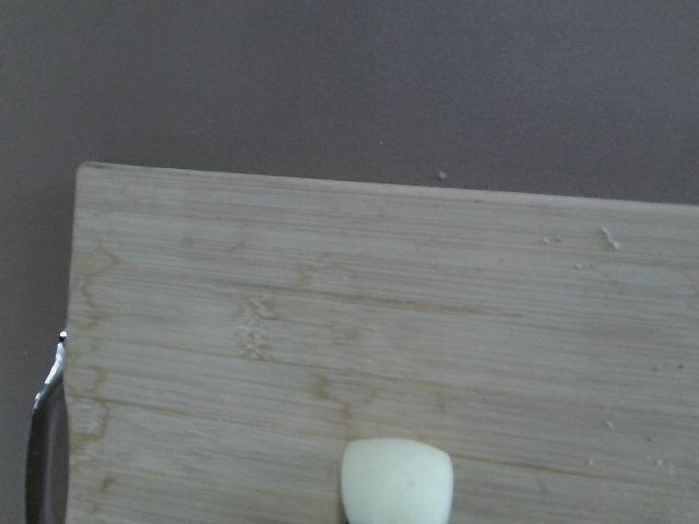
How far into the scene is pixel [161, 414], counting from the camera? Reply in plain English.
Pixel [161, 414] sits about 18.0 cm away.
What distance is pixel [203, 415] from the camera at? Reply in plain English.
17.7 cm from the camera.
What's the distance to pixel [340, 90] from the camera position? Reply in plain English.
Around 18.9 cm.
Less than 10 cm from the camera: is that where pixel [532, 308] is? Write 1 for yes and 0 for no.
0
